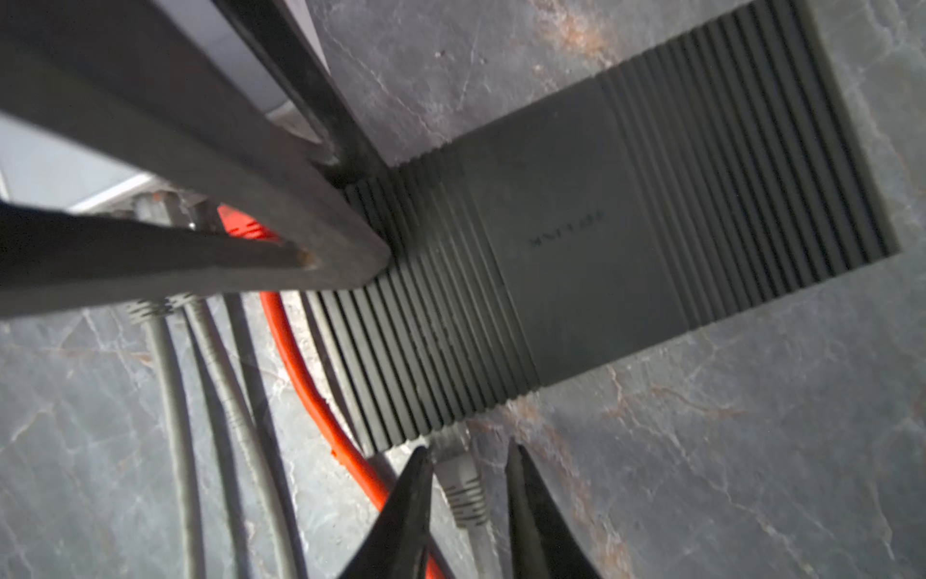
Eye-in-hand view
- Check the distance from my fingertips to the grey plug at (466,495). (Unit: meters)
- 0.01 meters, roughly.
